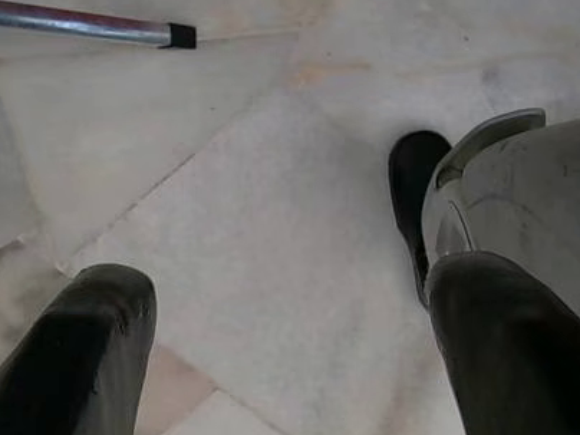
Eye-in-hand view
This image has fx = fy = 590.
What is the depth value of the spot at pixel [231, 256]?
~64.2 cm
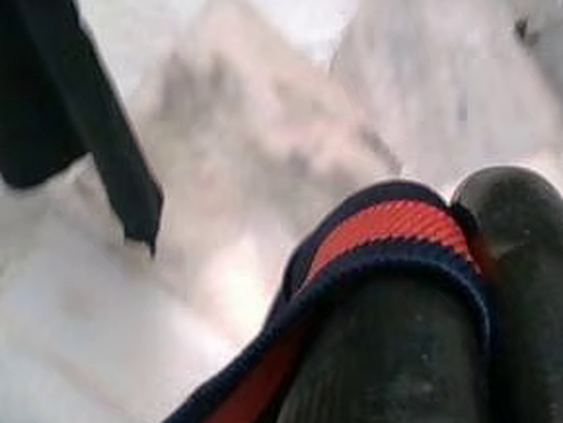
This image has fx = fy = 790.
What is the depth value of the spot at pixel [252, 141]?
~91.1 cm
